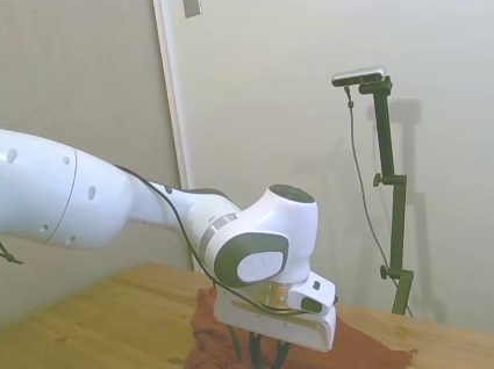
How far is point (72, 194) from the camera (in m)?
0.461
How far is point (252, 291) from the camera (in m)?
0.713
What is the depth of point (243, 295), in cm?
73.3
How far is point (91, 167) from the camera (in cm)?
47.9
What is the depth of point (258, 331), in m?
0.749
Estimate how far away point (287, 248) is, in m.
0.626
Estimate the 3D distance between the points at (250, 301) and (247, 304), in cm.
1.2
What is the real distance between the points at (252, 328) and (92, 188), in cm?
40.0
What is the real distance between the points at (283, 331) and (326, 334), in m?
0.068
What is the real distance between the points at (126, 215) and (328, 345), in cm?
39.0
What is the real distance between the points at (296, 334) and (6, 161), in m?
0.498
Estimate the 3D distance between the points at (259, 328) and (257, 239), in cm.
21.2
